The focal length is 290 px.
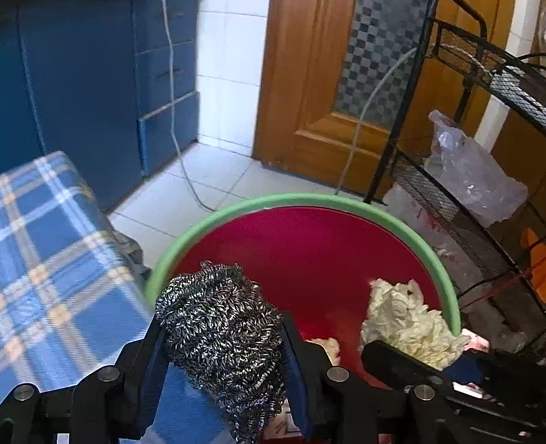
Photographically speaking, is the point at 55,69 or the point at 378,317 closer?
the point at 378,317

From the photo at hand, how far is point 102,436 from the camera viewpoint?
0.043 m

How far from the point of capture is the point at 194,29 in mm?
973

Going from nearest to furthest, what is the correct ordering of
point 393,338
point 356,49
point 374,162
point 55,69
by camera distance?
point 393,338 → point 55,69 → point 356,49 → point 374,162

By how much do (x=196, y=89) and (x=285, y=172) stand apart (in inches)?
21.30

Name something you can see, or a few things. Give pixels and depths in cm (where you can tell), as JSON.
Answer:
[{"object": "bin", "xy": [309, 201], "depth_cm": 28.6}, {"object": "black wire rack", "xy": [519, 96]}, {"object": "grey steel wool scrubber", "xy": [225, 335], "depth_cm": 8.6}, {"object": "wooden door", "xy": [352, 58], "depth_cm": 90.2}, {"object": "plastic bag", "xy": [472, 172], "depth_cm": 36.8}]

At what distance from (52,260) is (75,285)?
31 millimetres

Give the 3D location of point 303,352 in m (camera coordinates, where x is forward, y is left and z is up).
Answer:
(0.088, -0.011, -0.041)

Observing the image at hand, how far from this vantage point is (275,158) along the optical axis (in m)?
1.236

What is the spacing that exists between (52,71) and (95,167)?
35.3 centimetres

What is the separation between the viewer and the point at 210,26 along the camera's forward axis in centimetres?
98.6

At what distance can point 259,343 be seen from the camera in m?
0.090

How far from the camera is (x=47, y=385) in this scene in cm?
10.2

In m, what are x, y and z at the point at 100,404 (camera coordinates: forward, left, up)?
(0.052, 0.040, -0.044)

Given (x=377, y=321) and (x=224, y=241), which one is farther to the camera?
(x=224, y=241)

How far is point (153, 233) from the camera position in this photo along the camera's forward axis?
36.42 inches

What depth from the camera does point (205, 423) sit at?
4.43 inches

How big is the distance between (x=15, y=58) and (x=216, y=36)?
81.6cm
